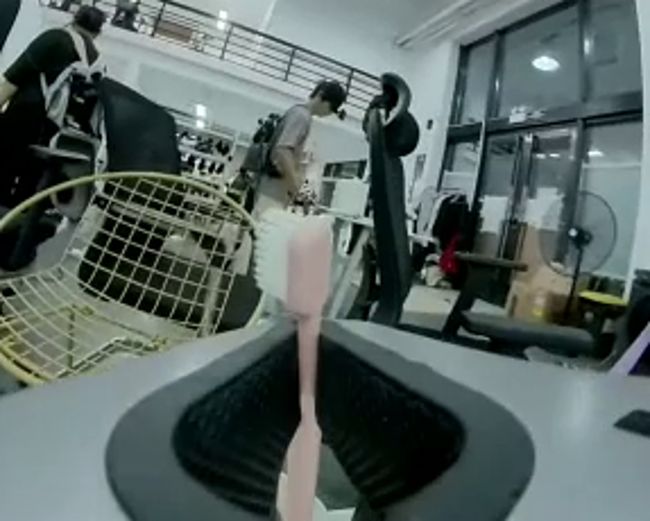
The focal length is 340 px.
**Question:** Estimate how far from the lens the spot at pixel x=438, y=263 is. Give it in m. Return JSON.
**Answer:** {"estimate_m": 4.76}

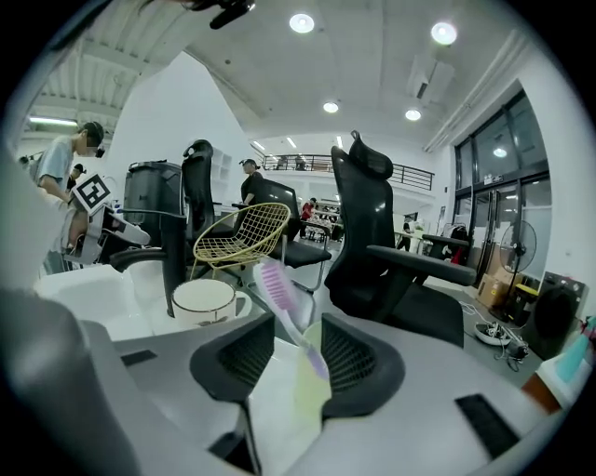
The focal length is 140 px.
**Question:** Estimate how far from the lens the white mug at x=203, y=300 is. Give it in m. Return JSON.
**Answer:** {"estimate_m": 0.13}

